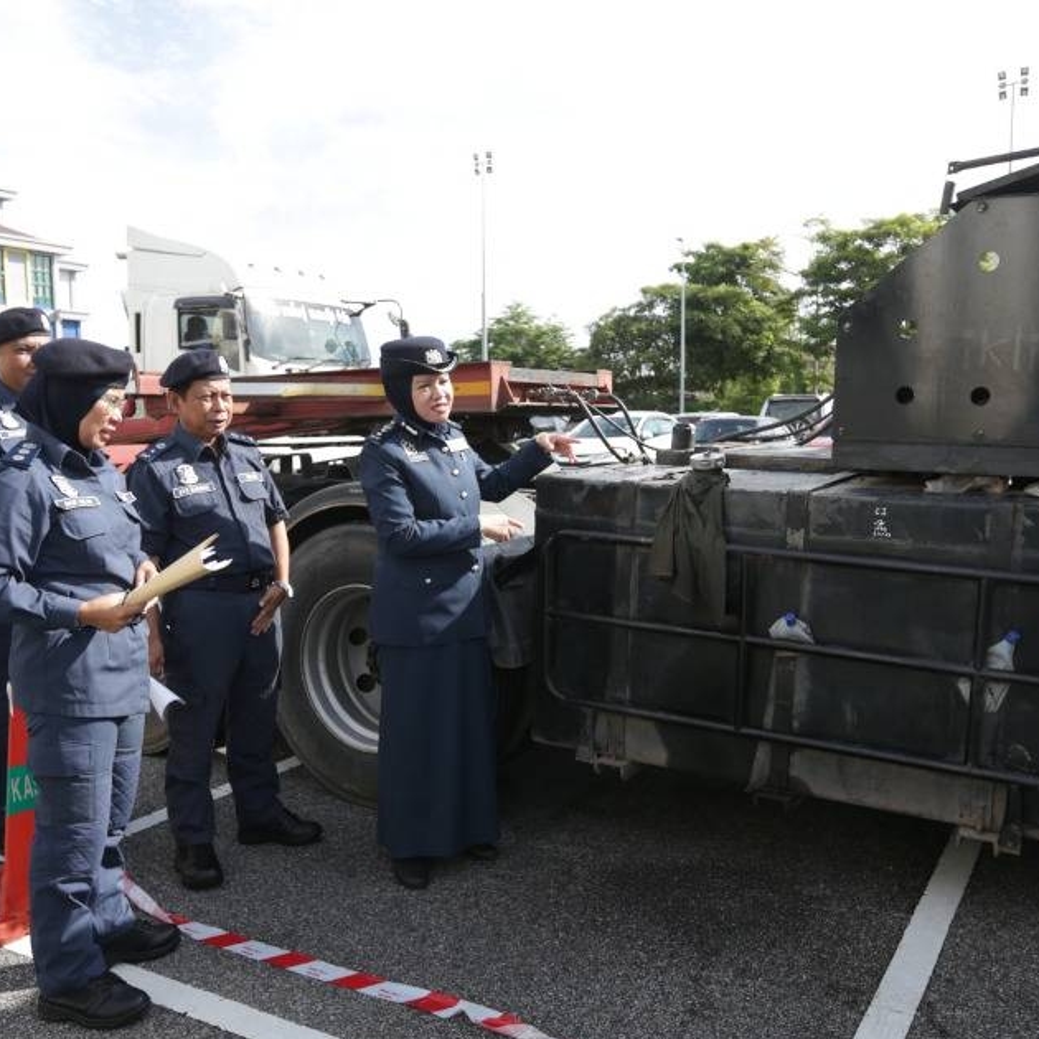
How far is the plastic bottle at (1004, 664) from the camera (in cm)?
300.4
